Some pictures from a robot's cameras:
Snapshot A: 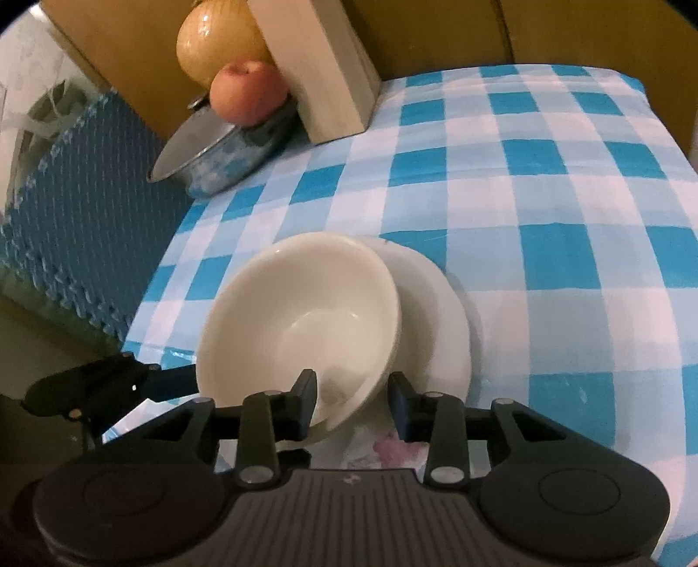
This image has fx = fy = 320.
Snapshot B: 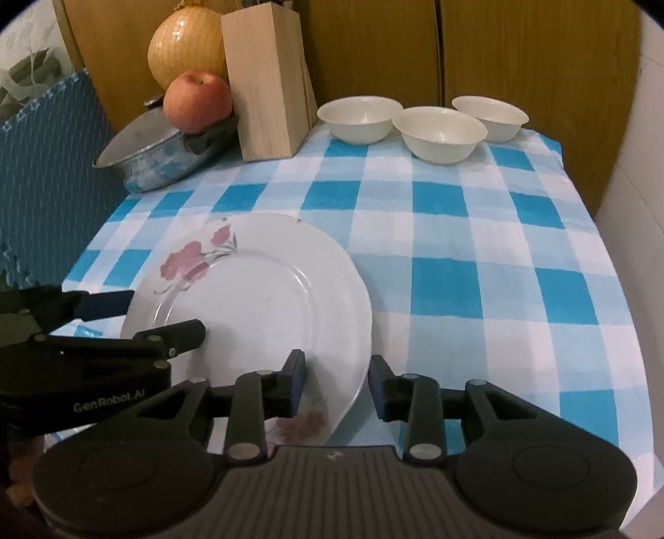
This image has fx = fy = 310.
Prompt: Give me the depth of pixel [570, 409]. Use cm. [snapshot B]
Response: around 15.4cm

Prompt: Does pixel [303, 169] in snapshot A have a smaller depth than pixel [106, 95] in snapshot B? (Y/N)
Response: Y

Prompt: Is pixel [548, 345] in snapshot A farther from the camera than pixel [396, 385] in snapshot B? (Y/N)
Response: Y

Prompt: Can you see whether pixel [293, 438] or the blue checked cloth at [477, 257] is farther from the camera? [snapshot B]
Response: the blue checked cloth at [477, 257]

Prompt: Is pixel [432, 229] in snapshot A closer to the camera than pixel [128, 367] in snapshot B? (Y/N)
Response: N

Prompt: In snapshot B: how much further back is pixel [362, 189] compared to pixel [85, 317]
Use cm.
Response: around 15.9cm

